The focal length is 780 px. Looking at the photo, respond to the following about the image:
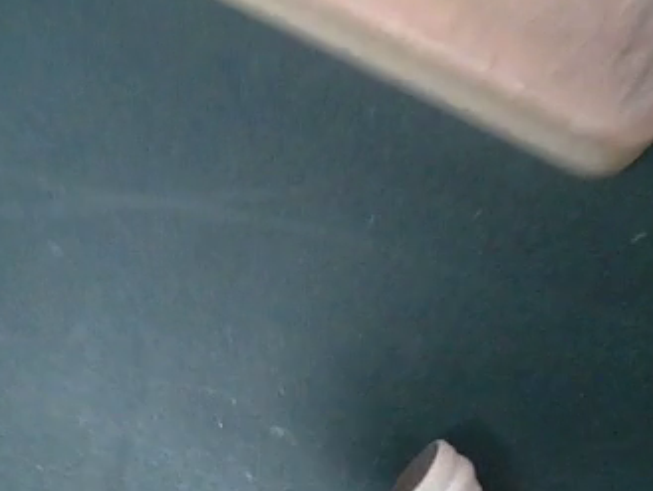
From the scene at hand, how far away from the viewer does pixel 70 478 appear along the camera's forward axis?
145 millimetres

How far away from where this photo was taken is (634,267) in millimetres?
126

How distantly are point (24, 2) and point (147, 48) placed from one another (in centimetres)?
2.8

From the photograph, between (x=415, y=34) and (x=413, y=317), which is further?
(x=413, y=317)

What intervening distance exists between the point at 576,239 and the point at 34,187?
10.0 cm

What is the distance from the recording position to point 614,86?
0.105 metres

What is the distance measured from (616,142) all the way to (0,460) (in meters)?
0.124

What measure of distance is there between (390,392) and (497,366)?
0.73 inches

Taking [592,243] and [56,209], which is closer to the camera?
[592,243]

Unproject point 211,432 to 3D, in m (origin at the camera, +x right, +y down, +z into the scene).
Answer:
(-0.021, 0.034, 0.139)

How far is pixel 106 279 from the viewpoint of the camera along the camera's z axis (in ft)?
0.478

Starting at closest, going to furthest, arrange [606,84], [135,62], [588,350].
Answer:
[606,84] → [588,350] → [135,62]

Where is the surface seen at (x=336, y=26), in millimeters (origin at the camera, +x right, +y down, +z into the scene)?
(1, -34, 124)

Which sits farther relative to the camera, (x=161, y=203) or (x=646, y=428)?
(x=161, y=203)

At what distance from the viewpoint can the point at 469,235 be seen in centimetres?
13.2

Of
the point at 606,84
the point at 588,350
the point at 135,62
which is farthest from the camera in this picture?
the point at 135,62

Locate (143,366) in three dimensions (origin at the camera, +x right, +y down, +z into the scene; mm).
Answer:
(-34, 23, 143)

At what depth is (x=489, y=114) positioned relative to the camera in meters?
0.124

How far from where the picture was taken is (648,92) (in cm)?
10.4

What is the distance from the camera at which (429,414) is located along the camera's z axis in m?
0.131

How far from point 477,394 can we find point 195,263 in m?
0.055

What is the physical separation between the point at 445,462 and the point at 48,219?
0.285ft

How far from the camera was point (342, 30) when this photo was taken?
12.4 cm
